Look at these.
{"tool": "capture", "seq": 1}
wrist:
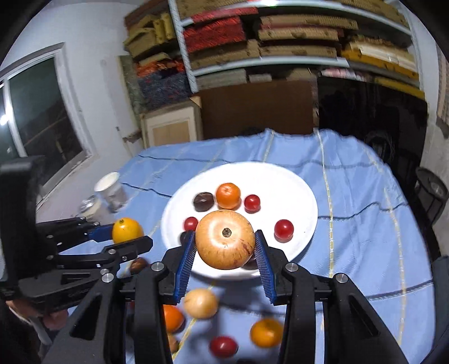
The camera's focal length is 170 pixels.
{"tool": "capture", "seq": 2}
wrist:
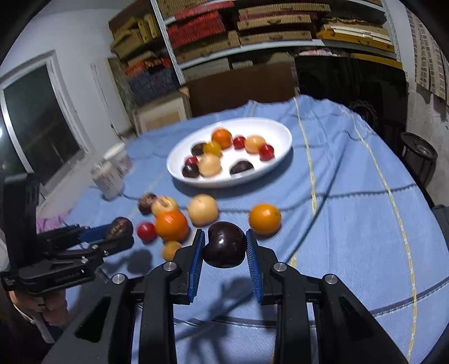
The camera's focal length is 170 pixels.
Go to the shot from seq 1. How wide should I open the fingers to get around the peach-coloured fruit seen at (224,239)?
3.8 cm
